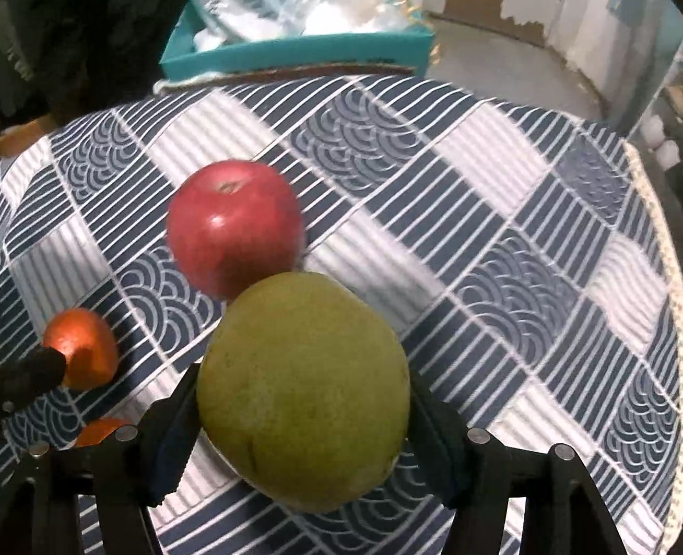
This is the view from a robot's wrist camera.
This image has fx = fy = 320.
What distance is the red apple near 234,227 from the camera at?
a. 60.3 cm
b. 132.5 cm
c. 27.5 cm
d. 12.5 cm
d
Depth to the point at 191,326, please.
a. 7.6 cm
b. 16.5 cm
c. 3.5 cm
b
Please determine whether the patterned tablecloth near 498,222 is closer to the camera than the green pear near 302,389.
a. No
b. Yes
a
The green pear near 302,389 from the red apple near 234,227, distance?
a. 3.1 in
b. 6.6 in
a
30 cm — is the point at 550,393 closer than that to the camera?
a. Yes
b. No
a
